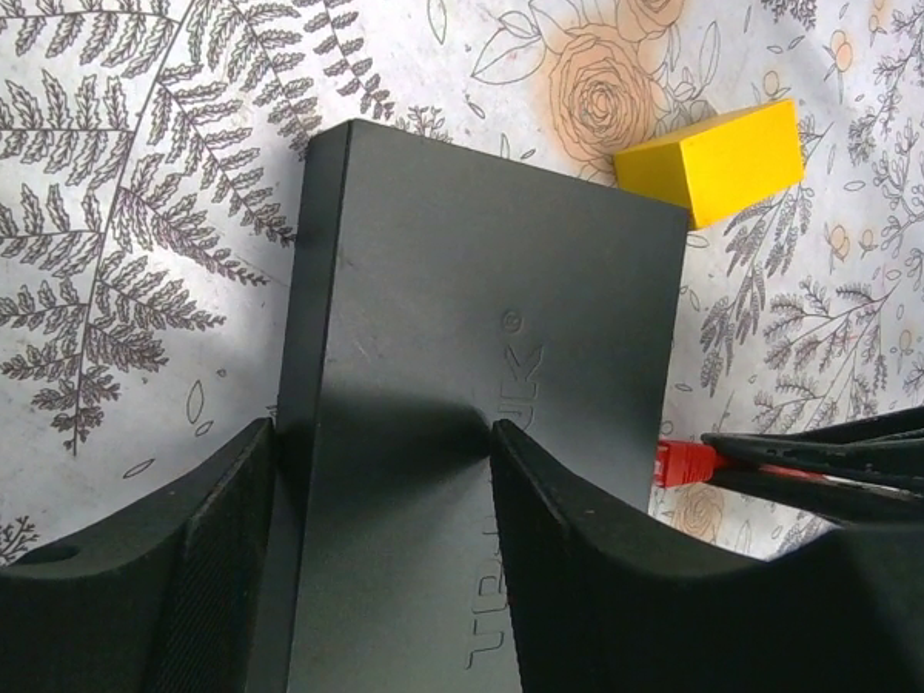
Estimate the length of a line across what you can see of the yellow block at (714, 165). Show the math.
True size: about 2.7 cm
Endpoints: (699, 124), (732, 215)
Size in the image = sqrt((732 - 699)^2 + (215 - 124)^2) = 97 px
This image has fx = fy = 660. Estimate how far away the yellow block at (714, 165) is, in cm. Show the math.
Depth = focal length * true size / size in the image = 660 * 2.7 / 97 = 18.4 cm
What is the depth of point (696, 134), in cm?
17.4
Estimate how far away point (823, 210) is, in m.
0.24
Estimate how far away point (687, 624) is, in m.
0.05
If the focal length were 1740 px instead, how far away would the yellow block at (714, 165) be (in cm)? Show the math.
Depth = focal length * true size / size in the image = 1740 * 2.7 / 97 = 48.4 cm
